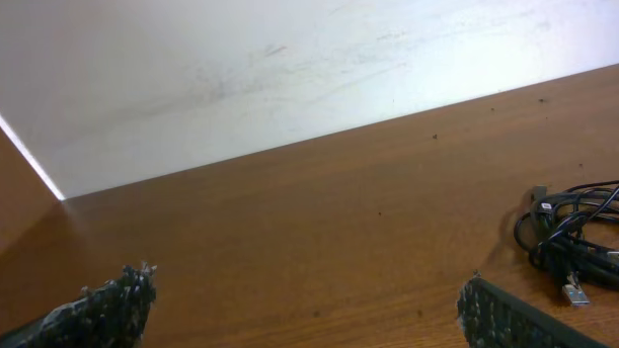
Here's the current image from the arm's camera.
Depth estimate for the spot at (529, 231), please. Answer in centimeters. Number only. 30.8
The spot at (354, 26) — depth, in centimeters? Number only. 54.0
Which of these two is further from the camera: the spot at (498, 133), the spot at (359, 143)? spot at (359, 143)
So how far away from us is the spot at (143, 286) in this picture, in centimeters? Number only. 9.1
